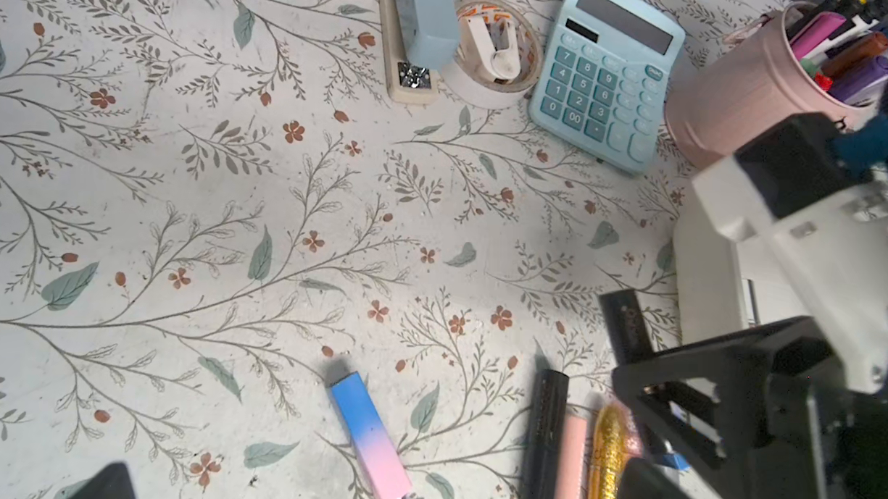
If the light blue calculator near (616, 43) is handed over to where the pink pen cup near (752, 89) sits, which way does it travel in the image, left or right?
right
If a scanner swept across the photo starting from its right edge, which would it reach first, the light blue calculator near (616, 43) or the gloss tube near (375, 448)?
the light blue calculator
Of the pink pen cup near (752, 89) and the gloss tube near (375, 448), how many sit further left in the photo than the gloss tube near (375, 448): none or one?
none
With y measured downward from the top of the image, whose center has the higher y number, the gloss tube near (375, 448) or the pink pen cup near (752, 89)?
the gloss tube
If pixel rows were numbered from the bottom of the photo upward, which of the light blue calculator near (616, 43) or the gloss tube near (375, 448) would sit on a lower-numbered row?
the gloss tube
